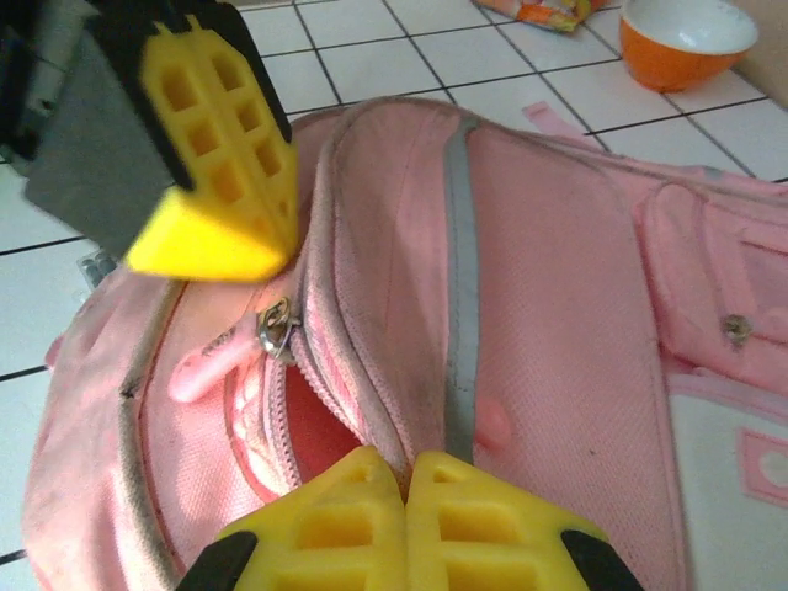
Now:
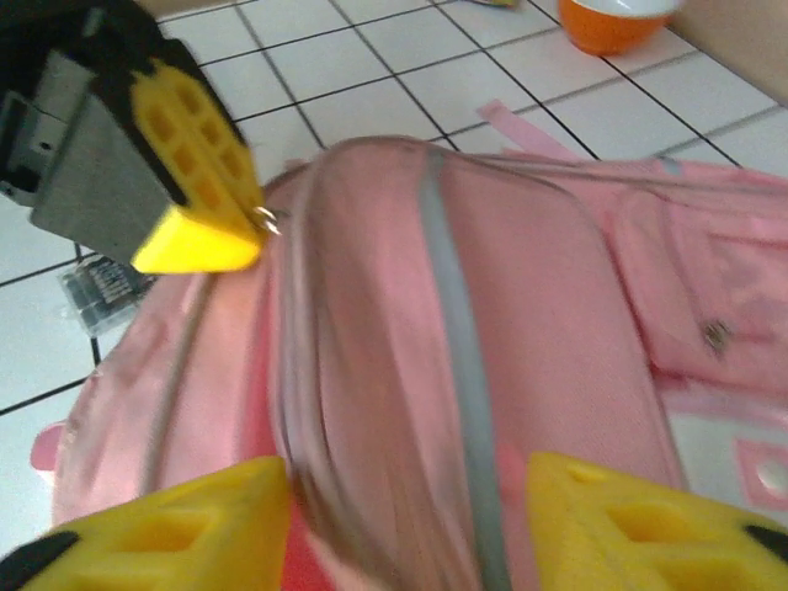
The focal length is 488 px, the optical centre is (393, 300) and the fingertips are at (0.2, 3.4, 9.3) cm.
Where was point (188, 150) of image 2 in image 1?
[210, 130]
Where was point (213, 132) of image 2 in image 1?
[250, 115]
